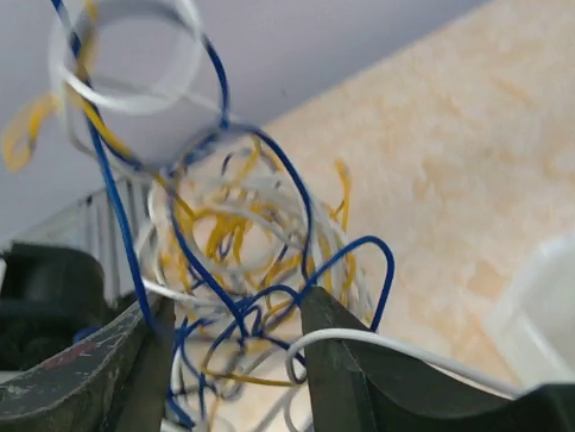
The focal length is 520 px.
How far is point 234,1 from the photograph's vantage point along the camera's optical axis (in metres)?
0.566

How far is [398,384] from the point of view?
7.9cm

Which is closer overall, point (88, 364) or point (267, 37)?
point (88, 364)

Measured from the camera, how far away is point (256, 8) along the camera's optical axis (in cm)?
57.8

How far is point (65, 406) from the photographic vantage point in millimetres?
64

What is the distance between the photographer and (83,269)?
1.161 ft

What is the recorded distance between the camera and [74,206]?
653 millimetres

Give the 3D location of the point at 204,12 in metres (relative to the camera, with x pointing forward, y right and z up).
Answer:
(0.563, -0.092, 0.223)

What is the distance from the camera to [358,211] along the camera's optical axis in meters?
0.466

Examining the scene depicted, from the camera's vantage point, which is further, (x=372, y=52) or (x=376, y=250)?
(x=372, y=52)

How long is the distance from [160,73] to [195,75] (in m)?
0.040

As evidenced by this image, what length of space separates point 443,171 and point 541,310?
177 millimetres

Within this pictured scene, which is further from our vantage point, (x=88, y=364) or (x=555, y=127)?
(x=555, y=127)

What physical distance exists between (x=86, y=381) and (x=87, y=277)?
0.295m

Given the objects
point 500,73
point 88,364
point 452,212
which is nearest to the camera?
point 88,364

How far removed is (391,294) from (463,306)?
53 mm

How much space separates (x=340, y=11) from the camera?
1.997 ft

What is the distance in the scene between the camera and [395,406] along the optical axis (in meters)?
0.068

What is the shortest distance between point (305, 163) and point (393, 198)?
115 millimetres

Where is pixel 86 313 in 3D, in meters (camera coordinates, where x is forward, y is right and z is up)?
(0.331, -0.134, -0.065)

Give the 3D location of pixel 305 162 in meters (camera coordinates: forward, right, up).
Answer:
(0.539, 0.018, 0.055)

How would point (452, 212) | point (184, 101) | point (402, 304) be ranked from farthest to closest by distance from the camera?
1. point (184, 101)
2. point (452, 212)
3. point (402, 304)

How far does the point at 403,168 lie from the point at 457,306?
0.156 meters
